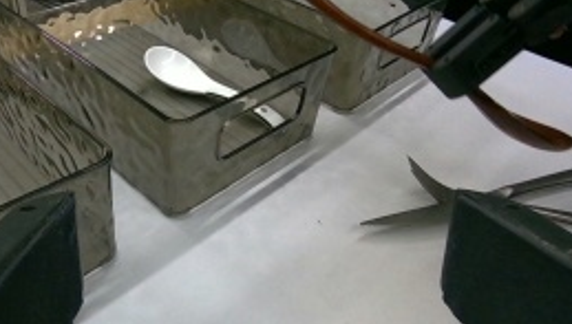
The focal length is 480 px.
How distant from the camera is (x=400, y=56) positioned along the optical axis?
0.260 m

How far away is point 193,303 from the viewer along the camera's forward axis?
255 mm

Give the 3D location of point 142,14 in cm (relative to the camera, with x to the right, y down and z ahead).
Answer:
(-14.7, -15.1, 48.1)

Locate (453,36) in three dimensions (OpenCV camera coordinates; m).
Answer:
(0.084, -0.063, 0.258)

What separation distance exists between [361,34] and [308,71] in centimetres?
7.8

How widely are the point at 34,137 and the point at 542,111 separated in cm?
44.2

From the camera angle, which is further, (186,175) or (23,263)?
(186,175)

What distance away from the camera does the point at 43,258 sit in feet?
0.239

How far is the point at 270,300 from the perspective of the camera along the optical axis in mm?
266

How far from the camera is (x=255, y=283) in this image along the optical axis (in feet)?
0.895

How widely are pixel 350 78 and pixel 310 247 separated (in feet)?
0.539

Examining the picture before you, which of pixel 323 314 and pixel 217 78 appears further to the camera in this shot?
pixel 217 78

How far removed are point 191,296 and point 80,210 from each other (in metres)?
0.078

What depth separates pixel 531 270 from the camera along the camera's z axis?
3.00 inches

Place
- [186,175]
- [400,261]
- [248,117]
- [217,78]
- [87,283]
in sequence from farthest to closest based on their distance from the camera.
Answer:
[217,78] → [248,117] → [400,261] → [186,175] → [87,283]

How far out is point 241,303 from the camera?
0.261 meters

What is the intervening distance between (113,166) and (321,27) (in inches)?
7.82

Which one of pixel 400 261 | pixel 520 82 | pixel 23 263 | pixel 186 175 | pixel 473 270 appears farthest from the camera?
pixel 520 82

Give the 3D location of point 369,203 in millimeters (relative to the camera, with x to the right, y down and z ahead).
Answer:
(57, 29, 341)

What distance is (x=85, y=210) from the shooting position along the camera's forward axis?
22.5 centimetres

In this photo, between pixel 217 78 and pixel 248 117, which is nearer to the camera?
pixel 248 117

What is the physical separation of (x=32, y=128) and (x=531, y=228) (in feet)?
0.942

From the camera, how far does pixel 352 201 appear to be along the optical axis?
13.42 inches
